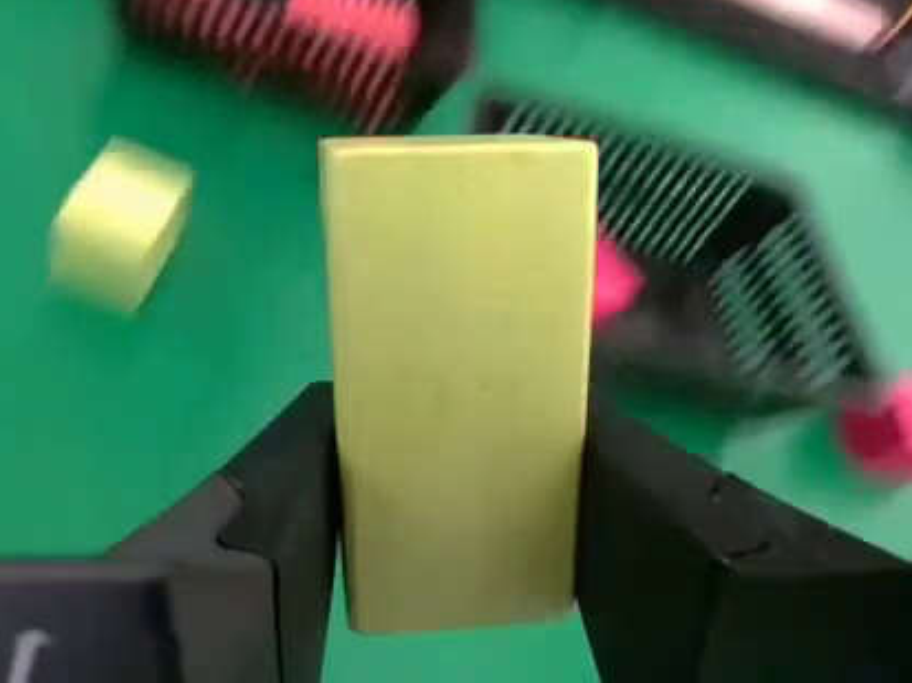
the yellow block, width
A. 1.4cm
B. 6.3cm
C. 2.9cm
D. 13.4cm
C
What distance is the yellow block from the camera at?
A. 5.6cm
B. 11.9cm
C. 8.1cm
C
